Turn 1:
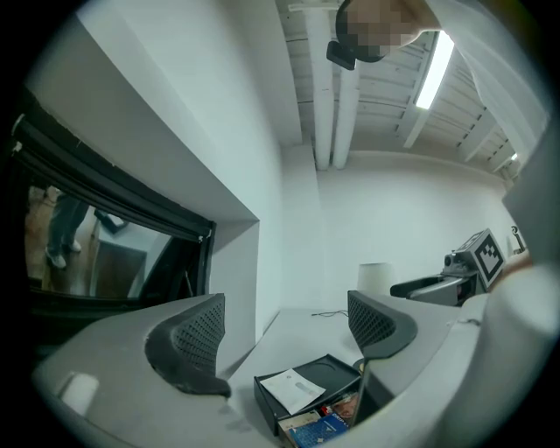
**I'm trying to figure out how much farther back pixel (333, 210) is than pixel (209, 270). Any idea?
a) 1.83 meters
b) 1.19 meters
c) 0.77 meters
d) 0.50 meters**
c)

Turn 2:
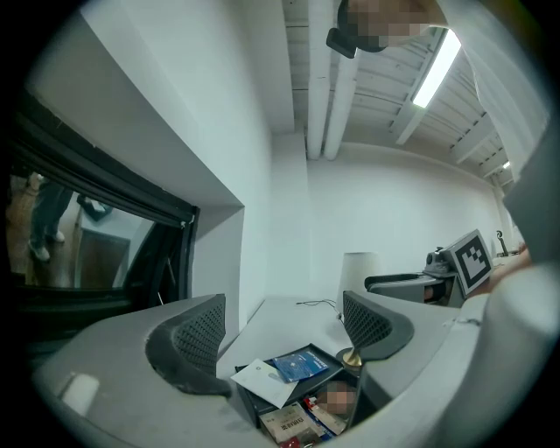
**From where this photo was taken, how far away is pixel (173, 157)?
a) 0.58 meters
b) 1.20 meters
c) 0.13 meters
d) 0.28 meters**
d)

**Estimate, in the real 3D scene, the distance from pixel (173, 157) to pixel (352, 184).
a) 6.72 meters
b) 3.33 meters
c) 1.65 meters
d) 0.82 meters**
c)

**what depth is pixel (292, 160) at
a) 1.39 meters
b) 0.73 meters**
a)

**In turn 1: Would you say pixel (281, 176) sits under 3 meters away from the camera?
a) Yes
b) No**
a)

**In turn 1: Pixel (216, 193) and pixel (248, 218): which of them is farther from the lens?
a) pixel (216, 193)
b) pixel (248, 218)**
b)

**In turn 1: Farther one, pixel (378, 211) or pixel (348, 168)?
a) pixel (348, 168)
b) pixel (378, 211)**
a)

